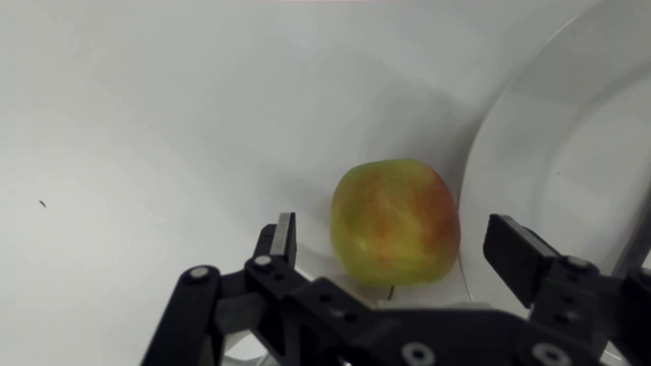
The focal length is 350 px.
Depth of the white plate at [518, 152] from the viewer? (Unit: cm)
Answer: 19.1
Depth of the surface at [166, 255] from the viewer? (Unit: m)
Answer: 0.270
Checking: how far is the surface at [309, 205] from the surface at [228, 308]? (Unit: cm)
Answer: 13.6
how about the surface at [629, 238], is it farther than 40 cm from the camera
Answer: no
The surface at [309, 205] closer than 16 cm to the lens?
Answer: no
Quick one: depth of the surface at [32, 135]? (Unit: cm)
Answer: 28.1
